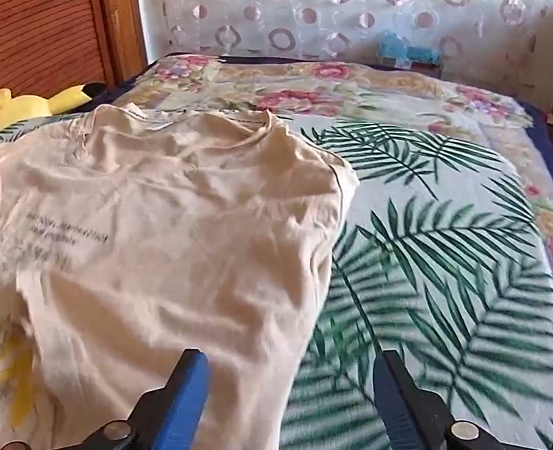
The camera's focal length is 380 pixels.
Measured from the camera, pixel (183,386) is 9.2cm away.
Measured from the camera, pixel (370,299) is 18.7cm away.
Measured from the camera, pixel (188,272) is 19.5cm away.
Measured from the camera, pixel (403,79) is 120.9cm away.
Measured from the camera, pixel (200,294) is 18.2cm away.
